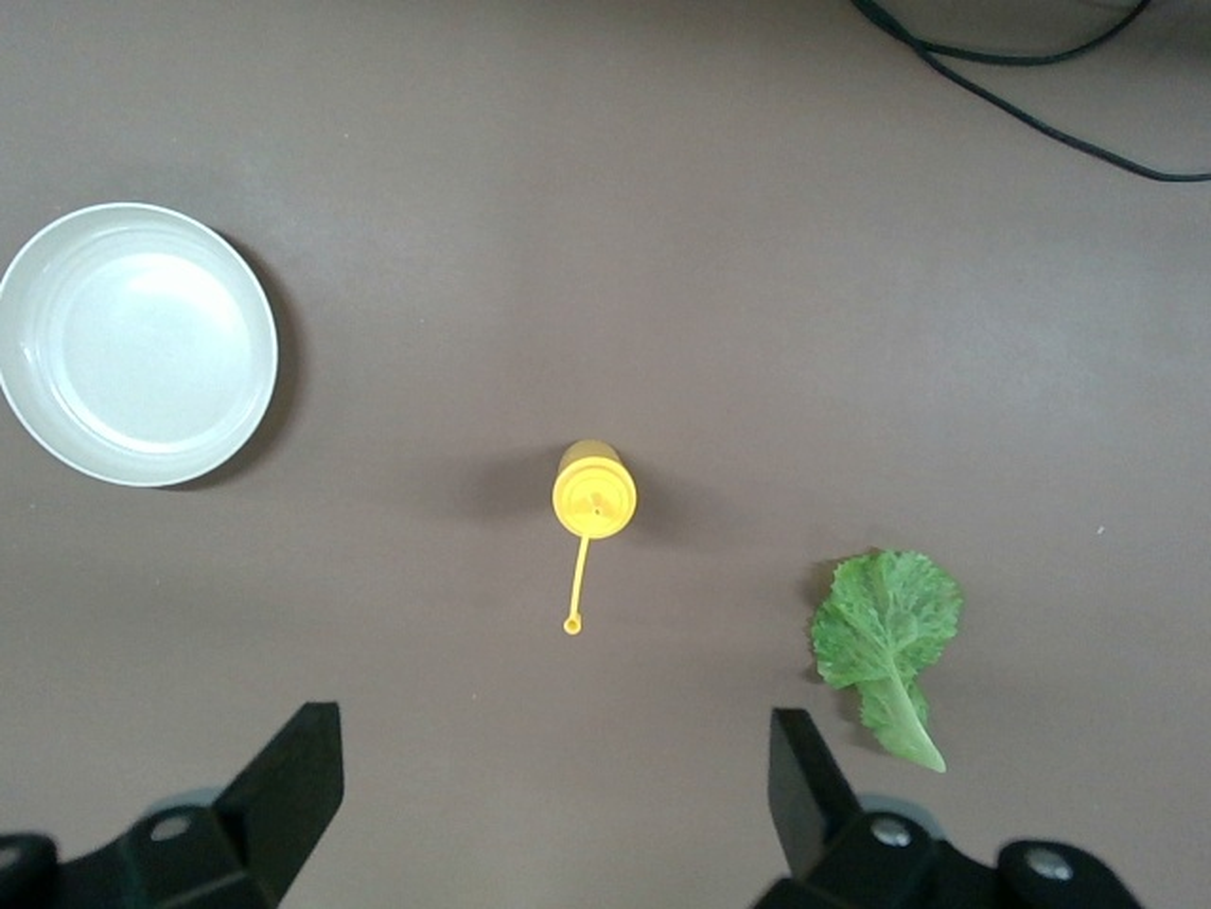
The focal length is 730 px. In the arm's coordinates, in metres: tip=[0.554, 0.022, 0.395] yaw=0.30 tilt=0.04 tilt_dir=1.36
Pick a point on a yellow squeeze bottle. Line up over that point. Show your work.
Yellow squeeze bottle: at (595, 497)
Spot straight below the gripper: (578, 529)
Gap right in the image ≈ 0.009 m
Gap up in the image ≈ 0.019 m
Image right, in the arm's axes = (cos(yaw), sin(yaw)) = (cos(0.30), sin(0.30)) = (0.955, 0.296)
Image up, in the arm's axes = (-sin(yaw), cos(yaw)) = (-0.296, 0.955)
Move = gap right × image right + gap up × image up = 0.009 × (0.955, 0.296) + 0.019 × (-0.296, 0.955) = (0.003, 0.021) m
New position = tip + move = (0.554, 0.022) + (0.003, 0.021) = (0.557, 0.043) m
Distance to move = √(0.003² + 0.021²) = 0.021 m
Already lined up (within 0.02 m)? 0.021 ≥ 0.02, so no
